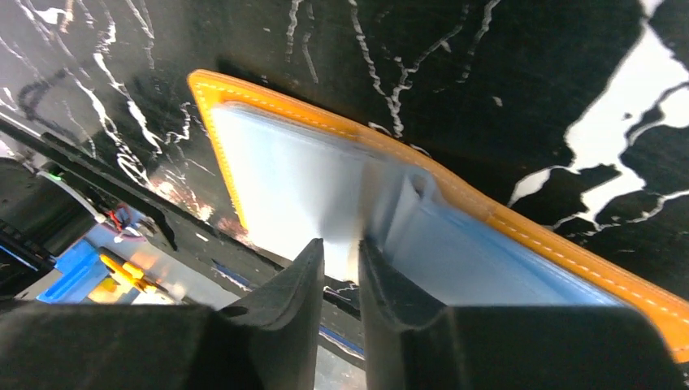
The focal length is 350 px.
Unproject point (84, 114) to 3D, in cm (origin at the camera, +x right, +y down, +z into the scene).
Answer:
(-15.1, -4.9, 20.1)

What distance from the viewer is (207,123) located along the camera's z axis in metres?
0.130

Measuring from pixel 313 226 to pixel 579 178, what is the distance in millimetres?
93

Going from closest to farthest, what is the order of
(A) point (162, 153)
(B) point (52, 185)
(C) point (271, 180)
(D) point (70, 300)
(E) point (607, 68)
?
(E) point (607, 68) < (C) point (271, 180) < (A) point (162, 153) < (B) point (52, 185) < (D) point (70, 300)

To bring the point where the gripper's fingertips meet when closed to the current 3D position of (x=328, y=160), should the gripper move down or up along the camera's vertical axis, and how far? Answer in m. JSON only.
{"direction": "up", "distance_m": 0.031}

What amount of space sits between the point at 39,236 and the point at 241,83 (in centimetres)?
28.6

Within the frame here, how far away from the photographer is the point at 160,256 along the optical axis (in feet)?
1.408

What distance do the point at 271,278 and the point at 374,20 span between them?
0.071 m

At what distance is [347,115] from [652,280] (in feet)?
0.306

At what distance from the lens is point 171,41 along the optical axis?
115mm

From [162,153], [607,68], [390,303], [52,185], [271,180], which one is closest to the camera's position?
[607,68]

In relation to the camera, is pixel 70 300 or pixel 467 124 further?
pixel 70 300

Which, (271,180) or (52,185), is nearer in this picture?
(271,180)

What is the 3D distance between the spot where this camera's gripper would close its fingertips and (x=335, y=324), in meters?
0.156

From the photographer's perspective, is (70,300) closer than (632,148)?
No

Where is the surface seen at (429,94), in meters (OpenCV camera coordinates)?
(0.020, -0.025, 0.084)

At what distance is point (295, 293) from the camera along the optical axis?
9.1cm

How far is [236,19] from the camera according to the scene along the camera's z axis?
0.312 ft

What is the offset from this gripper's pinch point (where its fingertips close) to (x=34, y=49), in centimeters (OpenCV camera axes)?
(-14.9, -9.1, 2.0)

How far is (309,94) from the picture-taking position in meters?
0.103

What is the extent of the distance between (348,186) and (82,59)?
0.135 m

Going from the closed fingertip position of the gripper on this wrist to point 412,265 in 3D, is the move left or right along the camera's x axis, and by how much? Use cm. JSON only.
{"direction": "right", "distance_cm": 2.2}

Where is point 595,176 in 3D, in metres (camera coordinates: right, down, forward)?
(0.057, -0.005, 0.079)

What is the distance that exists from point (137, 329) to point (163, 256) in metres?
0.430

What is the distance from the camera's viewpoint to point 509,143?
83 mm

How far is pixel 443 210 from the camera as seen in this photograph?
3.87 inches

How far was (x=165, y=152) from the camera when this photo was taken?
0.606 ft
